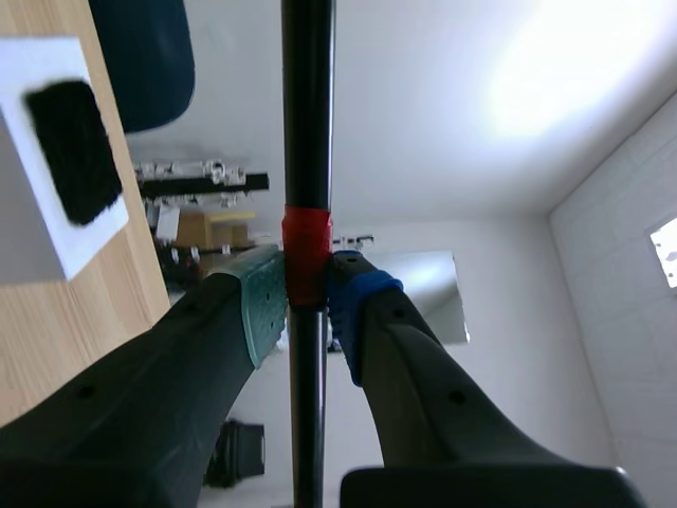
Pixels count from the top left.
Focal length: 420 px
Between the spot at pixel (139, 148) and the spot at pixel (440, 20), the more distant from the lens is the spot at pixel (139, 148).
The spot at pixel (42, 152) appears at a camera distance of 0.3 meters.
The estimated depth of the spot at pixel (407, 186) from the camera is 2.5 meters.
Between the spot at pixel (32, 71) and the spot at pixel (343, 116), the one more in the foreground is the spot at pixel (32, 71).
